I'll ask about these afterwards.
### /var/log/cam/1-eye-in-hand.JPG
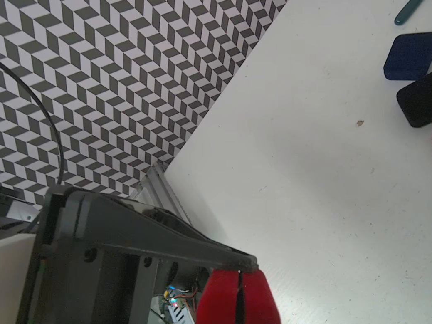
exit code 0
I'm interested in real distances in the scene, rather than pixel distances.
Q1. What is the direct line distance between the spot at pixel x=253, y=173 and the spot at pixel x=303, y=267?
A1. 17.4 cm.

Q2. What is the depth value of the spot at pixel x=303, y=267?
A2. 38.2 cm.

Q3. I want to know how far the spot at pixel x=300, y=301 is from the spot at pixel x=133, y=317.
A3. 28.1 cm.

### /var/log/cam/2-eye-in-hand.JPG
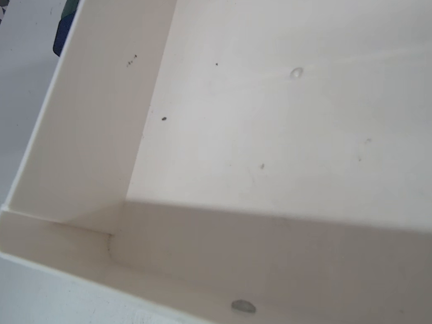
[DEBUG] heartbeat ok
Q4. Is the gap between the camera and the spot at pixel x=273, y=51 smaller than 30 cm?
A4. Yep.

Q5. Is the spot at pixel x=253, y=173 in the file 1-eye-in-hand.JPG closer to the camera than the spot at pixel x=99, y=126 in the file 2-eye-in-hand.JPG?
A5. Nope.

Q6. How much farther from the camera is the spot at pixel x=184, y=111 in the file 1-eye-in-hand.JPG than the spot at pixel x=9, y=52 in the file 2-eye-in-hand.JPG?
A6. 14.2 cm.

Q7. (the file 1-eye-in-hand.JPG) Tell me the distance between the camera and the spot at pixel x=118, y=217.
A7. 13.2 cm.

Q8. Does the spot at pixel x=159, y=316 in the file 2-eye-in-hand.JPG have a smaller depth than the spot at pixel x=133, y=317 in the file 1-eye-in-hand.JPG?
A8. Nope.

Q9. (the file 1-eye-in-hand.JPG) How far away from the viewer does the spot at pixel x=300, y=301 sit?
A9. 36.8 cm.

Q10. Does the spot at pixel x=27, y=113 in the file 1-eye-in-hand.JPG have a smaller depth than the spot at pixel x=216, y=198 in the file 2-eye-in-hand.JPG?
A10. Nope.

